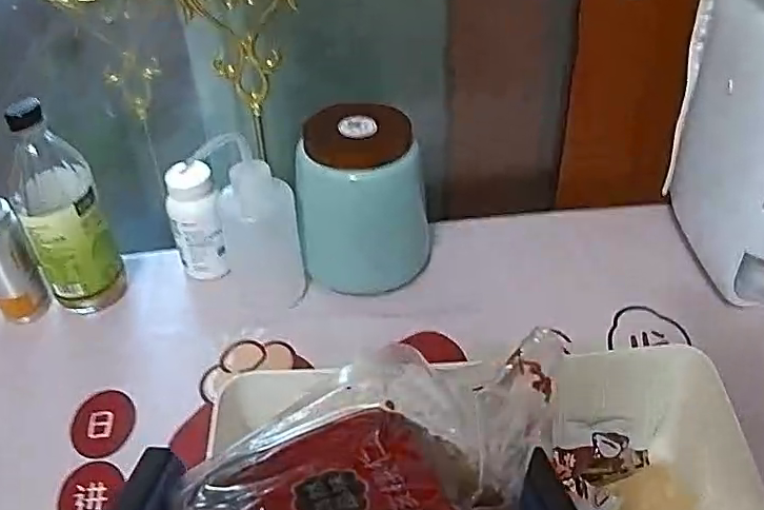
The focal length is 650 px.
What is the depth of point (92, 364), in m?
0.52
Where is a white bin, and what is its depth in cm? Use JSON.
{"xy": [717, 479], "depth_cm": 34.1}
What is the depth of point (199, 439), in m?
0.46
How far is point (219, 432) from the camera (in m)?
0.36
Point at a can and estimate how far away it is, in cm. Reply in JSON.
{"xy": [3, 259], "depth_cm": 51.2}
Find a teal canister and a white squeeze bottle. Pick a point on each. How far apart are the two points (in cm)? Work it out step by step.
Teal canister: pixel (361, 207), depth ≈ 48.6 cm
White squeeze bottle: pixel (261, 238), depth ≈ 49.9 cm
Difference in the image plane ≈ 8.0 cm
Depth difference = 49.9 − 48.6 = 1.3 cm
Straight-line distance = √(difference in the image plane² + depth difference²) = √(8.0² + 1.3²) = 8.1 cm
